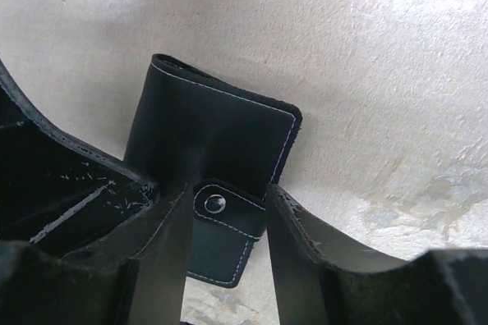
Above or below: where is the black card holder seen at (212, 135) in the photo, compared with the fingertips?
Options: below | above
above
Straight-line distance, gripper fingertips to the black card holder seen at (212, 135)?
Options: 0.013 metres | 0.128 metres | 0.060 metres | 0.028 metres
0.028 metres
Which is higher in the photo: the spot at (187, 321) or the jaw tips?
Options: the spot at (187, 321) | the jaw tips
the jaw tips
